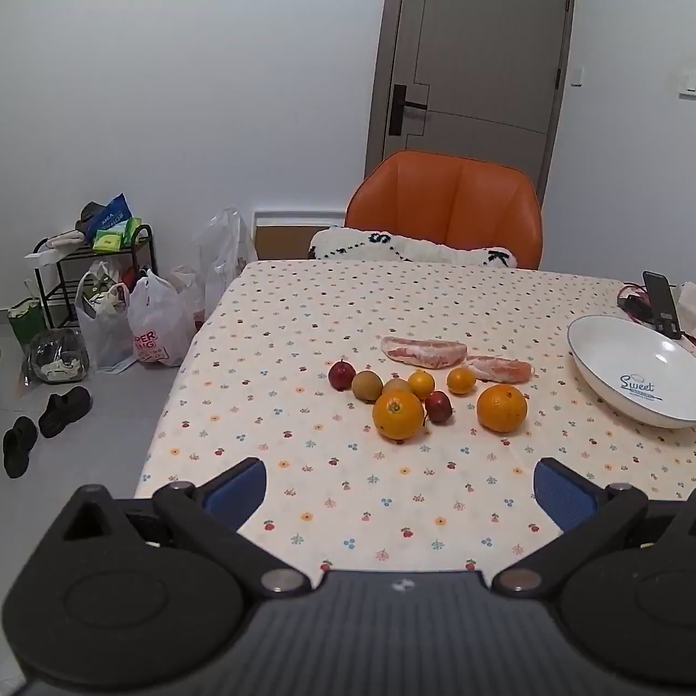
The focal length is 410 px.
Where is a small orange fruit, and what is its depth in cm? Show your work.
Position in the image: (501, 408)
Opposite edges: (476, 408), (527, 408)
Size in pixels = 527 - 476 = 51 px
Real size ≈ 4.2 cm
Depth = focal length * real size / size in pixels = 410 * 4.2 / 51 = 33.8 cm
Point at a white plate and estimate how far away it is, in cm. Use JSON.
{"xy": [644, 375], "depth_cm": 43.4}
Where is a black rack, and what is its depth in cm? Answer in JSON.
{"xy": [65, 291], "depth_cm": 152.1}
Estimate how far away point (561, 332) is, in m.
0.508
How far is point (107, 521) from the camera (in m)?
0.065
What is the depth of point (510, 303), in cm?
56.1
